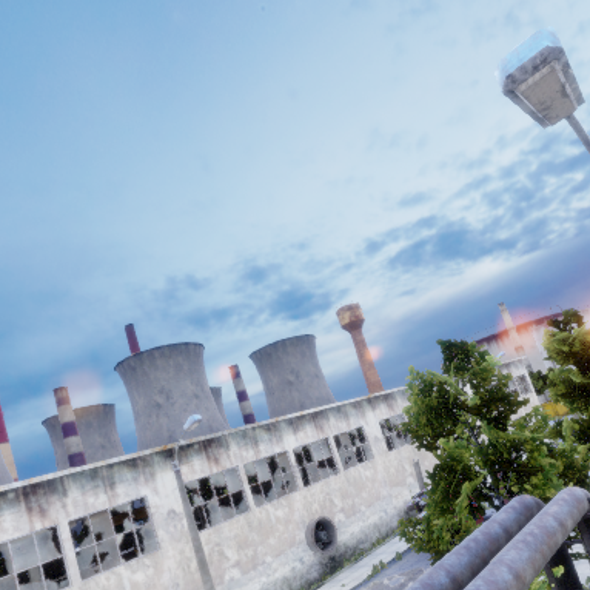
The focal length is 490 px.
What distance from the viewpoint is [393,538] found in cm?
3183

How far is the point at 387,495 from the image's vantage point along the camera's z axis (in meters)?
34.4

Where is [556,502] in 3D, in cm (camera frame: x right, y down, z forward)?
(495, 397, 868)

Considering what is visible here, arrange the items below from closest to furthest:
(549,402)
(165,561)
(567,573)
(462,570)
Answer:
1. (462,570)
2. (567,573)
3. (165,561)
4. (549,402)

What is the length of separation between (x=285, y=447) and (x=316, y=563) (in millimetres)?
7110

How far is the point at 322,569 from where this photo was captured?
1088 inches

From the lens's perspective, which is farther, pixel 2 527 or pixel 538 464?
pixel 2 527

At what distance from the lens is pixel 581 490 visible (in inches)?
369

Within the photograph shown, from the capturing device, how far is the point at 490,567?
6.50m

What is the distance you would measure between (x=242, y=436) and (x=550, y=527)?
22180 millimetres

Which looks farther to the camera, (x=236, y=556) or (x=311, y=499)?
(x=311, y=499)

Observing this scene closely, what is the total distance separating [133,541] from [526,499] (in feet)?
124

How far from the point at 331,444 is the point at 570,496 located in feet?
81.8

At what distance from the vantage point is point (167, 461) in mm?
24368

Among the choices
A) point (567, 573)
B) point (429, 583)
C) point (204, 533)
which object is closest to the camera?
point (429, 583)

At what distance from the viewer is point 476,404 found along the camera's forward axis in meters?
13.0

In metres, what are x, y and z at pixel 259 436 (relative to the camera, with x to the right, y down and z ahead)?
(-2.12, 8.82, 28.98)

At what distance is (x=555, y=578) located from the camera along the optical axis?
9512 millimetres

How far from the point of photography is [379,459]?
35.5m

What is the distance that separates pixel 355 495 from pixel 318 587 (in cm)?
735

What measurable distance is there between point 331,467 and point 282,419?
30.3 meters

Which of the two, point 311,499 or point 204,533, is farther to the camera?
point 311,499

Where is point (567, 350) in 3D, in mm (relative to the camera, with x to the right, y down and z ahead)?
(13047, 2838, 22987)
